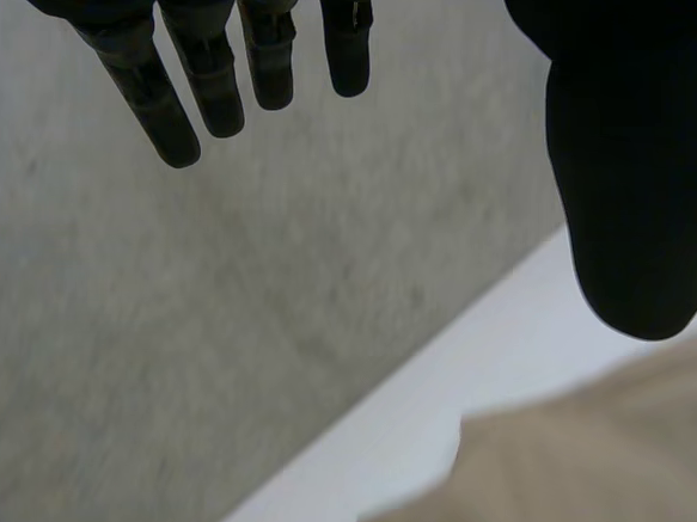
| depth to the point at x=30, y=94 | 58cm |
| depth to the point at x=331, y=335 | 68cm |
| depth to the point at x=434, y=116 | 80cm |
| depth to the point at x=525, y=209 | 84cm |
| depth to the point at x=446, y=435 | 45cm |
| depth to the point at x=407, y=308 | 73cm |
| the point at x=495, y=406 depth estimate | 45cm |
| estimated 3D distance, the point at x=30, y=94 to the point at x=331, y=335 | 49cm |
